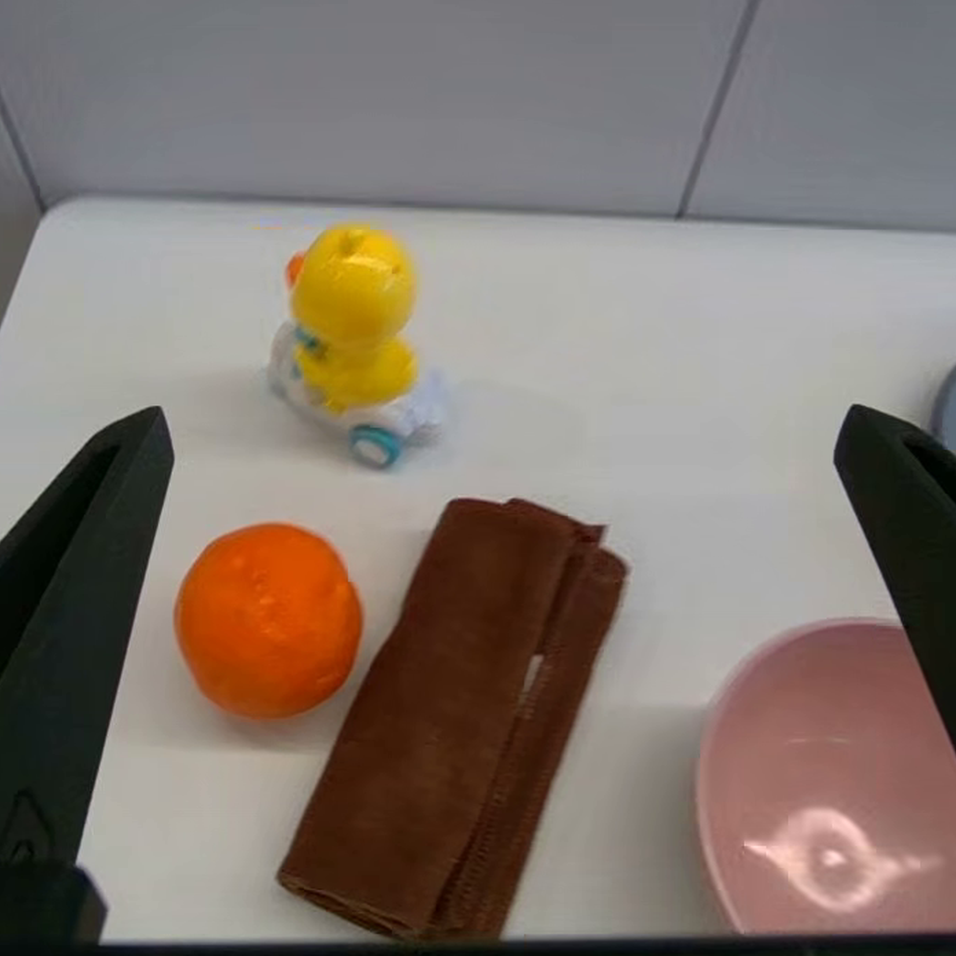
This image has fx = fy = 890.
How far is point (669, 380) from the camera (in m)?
0.49
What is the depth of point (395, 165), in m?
0.53
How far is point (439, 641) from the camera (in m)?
0.36
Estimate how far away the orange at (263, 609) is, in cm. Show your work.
Physical size ≈ 7.6 cm
Edges: (228, 534), (310, 710)
Apparent size = √((310 - 228)² + (710 - 534)²) = 194 px
Depth = focal length · physical size / apparent size = 890 · 7.6 / 194 = 34.9 cm
